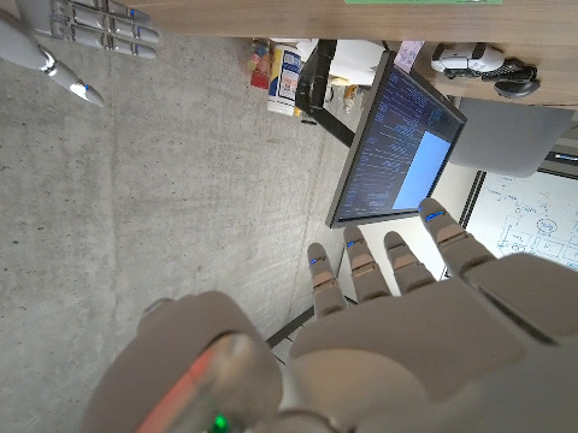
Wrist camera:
Comparing pixel (422, 130) and pixel (515, 147), the smaller distance from the camera belongs to pixel (422, 130).
The camera depth at pixel (360, 47) is 0.789 meters.
From the viewpoint of this photo, pixel (364, 34) is 0.511 meters away.
